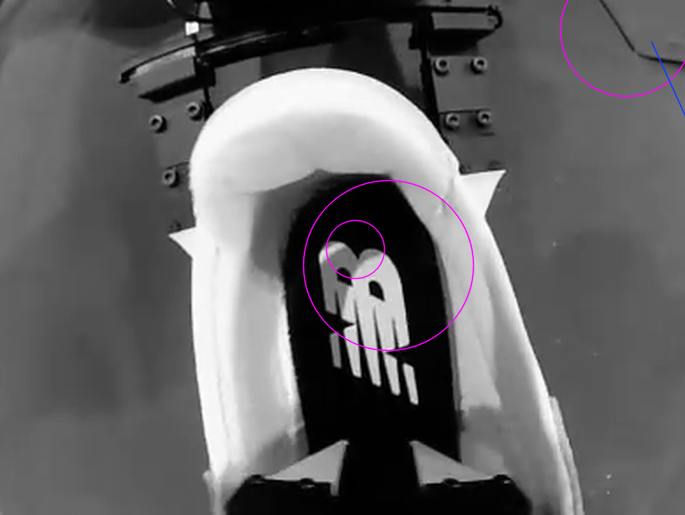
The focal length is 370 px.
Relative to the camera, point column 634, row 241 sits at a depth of 6.1in.
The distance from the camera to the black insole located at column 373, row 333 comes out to 4.7in.
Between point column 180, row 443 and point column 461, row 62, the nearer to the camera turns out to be point column 461, row 62.
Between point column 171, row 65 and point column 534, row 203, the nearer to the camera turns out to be point column 171, row 65.
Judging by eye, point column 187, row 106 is 4.4in from the camera.
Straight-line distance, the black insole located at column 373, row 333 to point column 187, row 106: 4.0in.
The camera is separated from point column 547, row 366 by 6.0in.
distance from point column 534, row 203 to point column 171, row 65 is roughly 6.6in
